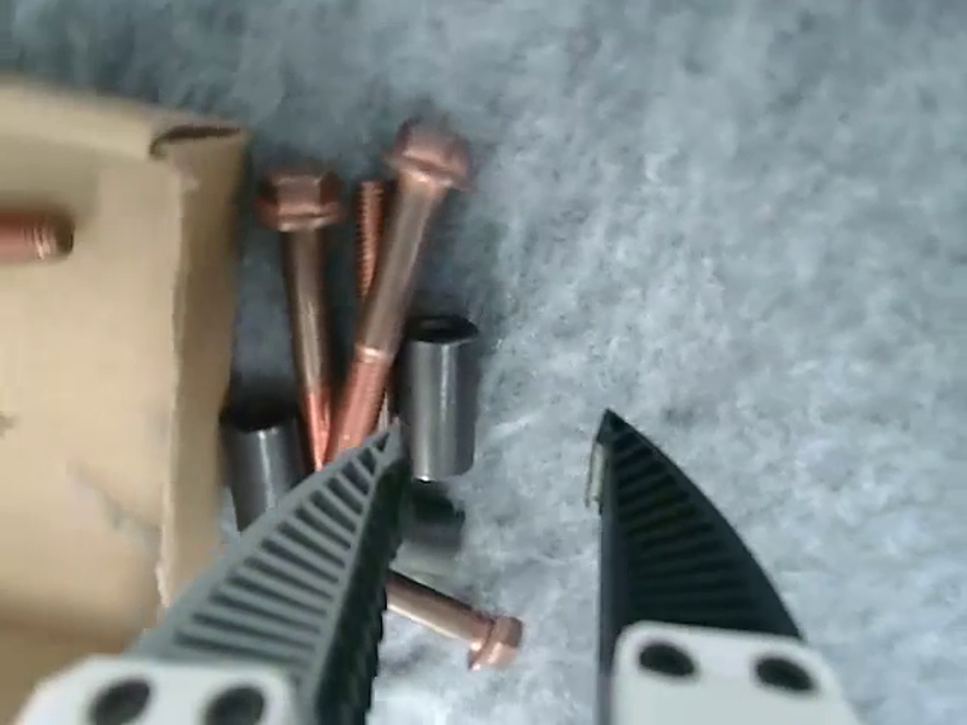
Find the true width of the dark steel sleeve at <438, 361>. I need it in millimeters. I'd estimate 17 mm.
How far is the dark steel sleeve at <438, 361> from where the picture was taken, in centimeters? It's roughly 14.3 cm from the lens.
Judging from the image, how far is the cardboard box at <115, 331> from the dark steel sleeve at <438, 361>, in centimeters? Best guess: 7.3 cm.
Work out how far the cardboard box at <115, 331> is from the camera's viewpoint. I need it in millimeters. Close to 152 mm.
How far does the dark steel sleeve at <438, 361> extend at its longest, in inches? Estimated 1.5 in.
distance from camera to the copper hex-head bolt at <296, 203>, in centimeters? Around 13.3 cm.
